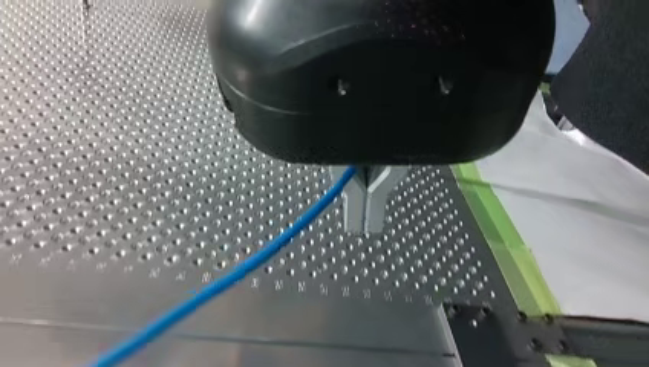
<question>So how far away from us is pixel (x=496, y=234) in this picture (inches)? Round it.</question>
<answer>Somewhere near 21 in.</answer>
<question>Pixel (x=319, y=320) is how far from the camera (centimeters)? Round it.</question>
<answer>About 38 cm.</answer>
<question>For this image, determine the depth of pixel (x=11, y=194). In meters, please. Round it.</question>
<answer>Roughly 0.40 m.</answer>
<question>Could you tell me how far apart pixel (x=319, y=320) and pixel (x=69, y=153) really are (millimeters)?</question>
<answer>roughly 293 mm</answer>
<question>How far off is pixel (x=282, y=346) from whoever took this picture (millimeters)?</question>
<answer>I'd say 351 mm.</answer>
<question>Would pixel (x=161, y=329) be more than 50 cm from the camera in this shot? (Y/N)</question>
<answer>N</answer>
